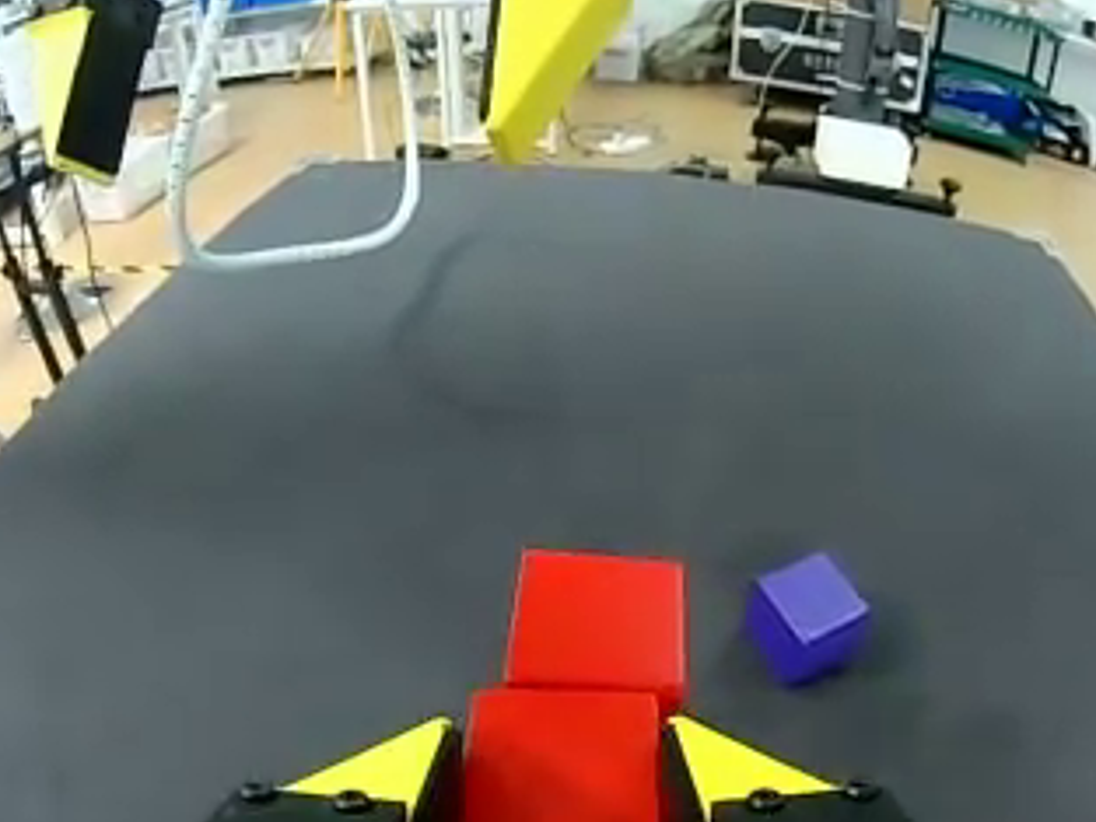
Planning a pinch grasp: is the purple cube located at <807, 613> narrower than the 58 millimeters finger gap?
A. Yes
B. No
A.
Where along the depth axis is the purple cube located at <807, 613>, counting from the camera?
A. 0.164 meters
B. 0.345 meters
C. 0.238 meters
C.
